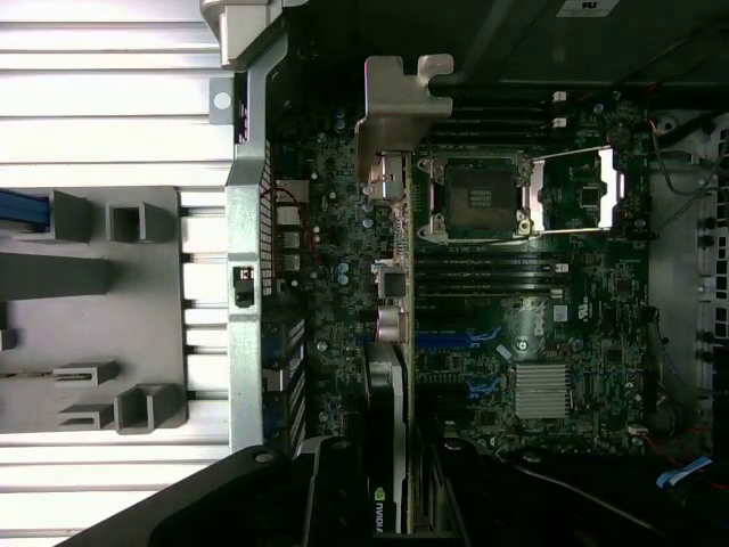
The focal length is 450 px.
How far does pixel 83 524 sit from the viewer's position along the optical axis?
0.388 m

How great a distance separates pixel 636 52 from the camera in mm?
310

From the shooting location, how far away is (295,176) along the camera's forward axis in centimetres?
36.3

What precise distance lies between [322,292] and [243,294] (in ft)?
0.502

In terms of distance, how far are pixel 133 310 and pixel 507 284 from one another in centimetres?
31.5

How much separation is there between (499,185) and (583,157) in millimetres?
74

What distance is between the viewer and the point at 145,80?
381 mm

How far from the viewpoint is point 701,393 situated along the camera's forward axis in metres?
0.375

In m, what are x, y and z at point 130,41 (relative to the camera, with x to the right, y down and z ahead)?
(-0.200, -0.204, 0.380)

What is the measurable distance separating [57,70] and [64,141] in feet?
0.202

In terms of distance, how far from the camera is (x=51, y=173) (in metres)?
0.383

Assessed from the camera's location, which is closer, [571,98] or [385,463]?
[385,463]

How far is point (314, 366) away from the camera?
36.9 centimetres

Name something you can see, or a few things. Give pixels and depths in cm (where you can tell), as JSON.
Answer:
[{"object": "open CPU socket", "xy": [483, 201], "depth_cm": 36.5}, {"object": "gpu", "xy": [390, 341]}]

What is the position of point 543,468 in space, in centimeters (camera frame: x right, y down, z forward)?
(4.0, 4.2, 9.8)

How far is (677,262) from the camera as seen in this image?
383 mm

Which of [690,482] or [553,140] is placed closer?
[690,482]

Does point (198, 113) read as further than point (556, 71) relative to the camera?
Yes
